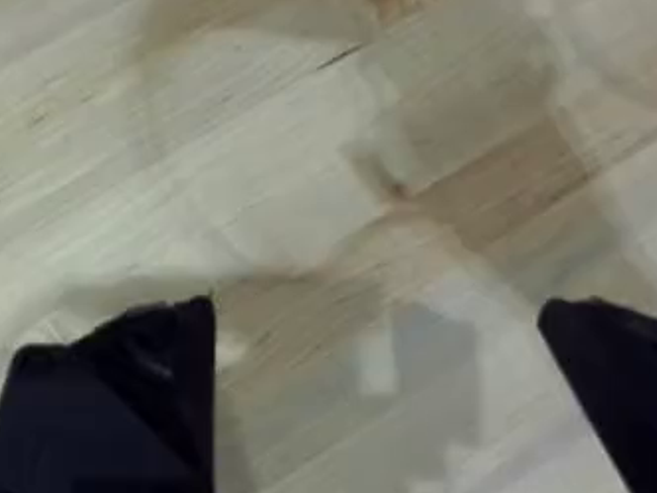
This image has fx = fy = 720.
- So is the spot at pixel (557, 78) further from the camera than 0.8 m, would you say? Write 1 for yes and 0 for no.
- 0
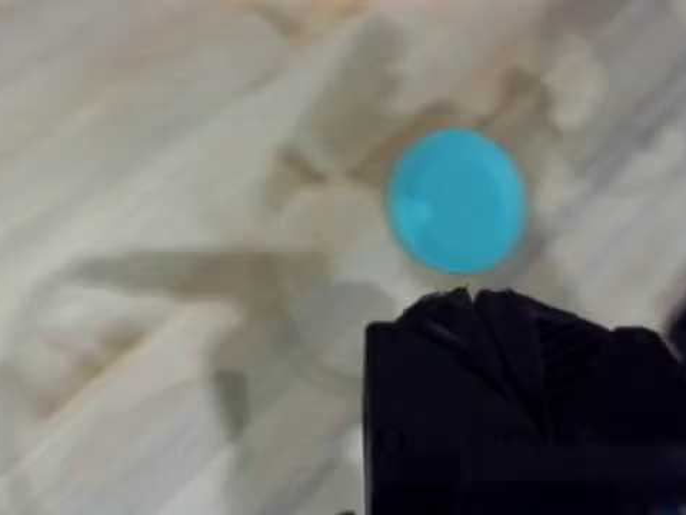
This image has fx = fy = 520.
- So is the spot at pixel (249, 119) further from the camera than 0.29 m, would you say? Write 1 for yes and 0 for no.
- 1
